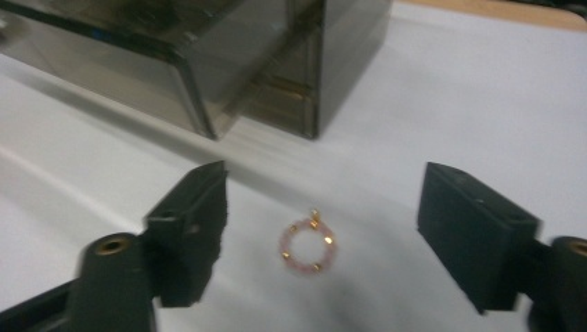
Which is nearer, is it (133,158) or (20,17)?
(20,17)

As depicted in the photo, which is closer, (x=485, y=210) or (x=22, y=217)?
(x=485, y=210)

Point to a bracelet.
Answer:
(308, 245)

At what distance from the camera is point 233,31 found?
0.090 m

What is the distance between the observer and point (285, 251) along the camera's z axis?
14.1cm

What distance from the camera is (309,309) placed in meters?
0.125

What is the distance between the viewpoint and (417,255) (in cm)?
13.9

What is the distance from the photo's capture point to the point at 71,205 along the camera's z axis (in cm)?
16.1

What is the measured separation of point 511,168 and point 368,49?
121 mm

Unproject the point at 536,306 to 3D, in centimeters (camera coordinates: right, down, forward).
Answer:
(5.1, 3.0, 6.3)

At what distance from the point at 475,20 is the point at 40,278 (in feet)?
1.207

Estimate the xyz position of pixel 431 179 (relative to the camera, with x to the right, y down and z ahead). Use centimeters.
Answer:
(4.1, 0.4, 8.9)

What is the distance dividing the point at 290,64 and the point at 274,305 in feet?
0.368

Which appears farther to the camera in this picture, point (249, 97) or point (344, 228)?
point (344, 228)

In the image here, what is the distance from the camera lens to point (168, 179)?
171 mm

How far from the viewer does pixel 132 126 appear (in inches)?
7.84

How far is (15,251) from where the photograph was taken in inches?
5.70

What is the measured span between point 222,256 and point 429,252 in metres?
0.097
